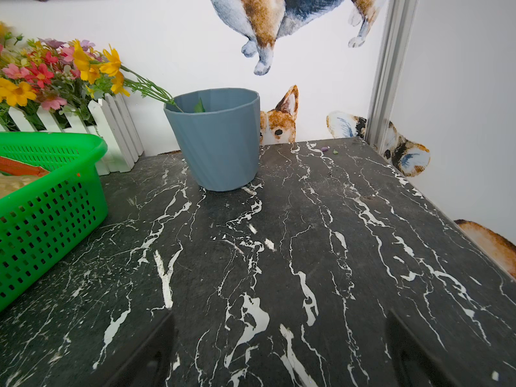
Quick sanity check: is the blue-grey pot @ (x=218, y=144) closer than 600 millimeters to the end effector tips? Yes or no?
yes

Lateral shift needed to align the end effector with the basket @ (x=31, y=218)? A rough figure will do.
249 millimeters to the left

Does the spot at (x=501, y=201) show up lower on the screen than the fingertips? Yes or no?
no

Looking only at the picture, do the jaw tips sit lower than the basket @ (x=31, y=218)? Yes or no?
yes

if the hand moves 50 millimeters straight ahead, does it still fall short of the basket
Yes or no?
yes

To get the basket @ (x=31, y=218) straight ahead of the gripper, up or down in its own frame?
down

